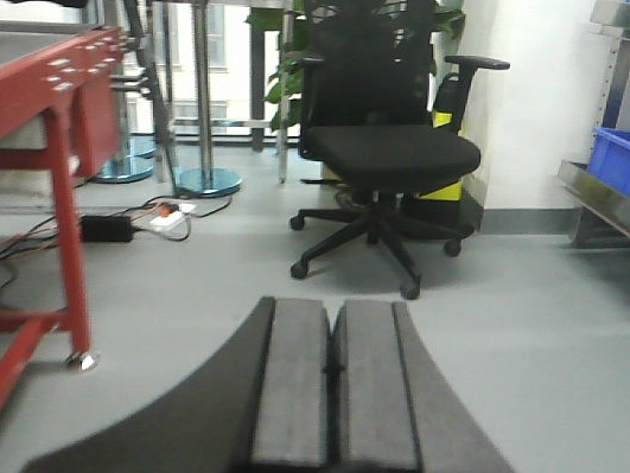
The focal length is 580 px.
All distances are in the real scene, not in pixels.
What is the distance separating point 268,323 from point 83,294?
1.44 metres

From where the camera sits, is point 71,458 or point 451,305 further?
point 451,305

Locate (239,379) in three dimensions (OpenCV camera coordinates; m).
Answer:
(-0.011, 0.021, 0.089)

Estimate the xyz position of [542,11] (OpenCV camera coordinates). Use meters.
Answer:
(0.782, -0.775, 1.991)

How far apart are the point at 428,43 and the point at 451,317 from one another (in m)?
0.99

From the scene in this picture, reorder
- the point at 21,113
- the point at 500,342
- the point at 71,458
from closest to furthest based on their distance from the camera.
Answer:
the point at 71,458
the point at 21,113
the point at 500,342

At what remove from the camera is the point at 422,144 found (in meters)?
1.84

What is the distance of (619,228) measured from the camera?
1.81 meters

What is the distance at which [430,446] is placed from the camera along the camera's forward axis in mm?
78

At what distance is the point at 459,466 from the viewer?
74 mm

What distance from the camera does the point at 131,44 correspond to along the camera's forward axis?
1.74m

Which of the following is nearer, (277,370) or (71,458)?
(71,458)

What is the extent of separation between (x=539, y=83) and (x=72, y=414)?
5.938ft

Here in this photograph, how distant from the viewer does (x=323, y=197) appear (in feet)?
8.46

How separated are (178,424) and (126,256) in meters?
2.06

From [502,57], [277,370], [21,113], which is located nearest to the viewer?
[277,370]

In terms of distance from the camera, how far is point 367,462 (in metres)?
0.08

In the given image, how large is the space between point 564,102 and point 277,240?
1.16 meters

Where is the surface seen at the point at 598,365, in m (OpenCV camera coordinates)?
(0.745, 0.339, 1.560)

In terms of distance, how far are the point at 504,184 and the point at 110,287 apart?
4.821 feet

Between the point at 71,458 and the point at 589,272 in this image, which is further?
the point at 589,272

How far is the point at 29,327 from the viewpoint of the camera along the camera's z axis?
1396 mm

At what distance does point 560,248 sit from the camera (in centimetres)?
217.7
